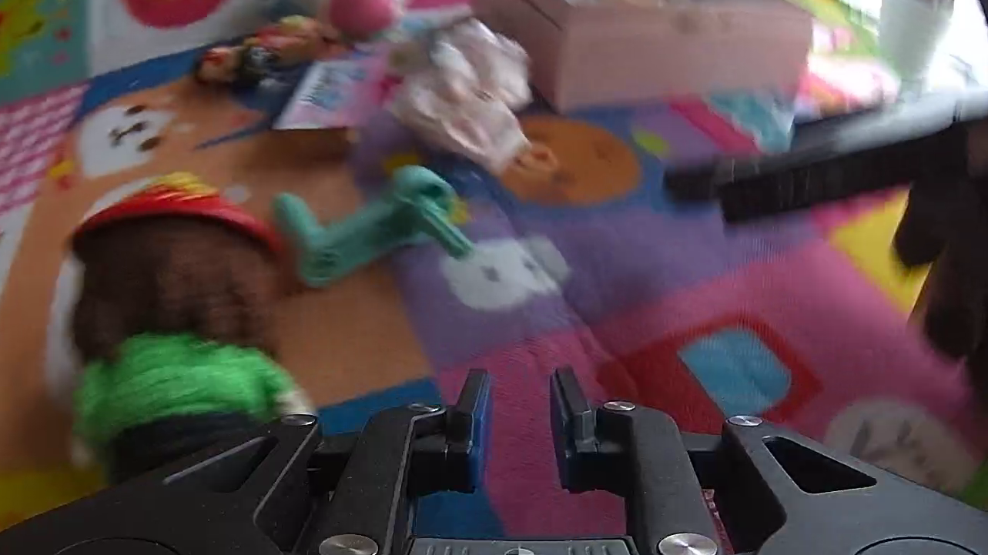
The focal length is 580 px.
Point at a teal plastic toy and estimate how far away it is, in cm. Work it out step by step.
Pixel: (377, 222)
Opposite edges: (291, 245), (455, 206)
Apparent span = √((455 − 291)² + (245 − 206)²) = 169 px
Actual span ≈ 6.9 cm
Distance = focal length × actual span / apparent span = 580 × 6.9 / 169 = 23.7 cm
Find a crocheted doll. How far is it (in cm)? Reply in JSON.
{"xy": [165, 326], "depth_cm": 13.6}
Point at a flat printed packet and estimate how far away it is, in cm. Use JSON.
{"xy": [330, 95], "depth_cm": 29.6}
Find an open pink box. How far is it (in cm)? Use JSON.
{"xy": [639, 41], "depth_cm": 31.9}
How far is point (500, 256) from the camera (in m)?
0.238
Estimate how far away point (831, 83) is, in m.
0.421
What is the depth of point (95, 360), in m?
0.128
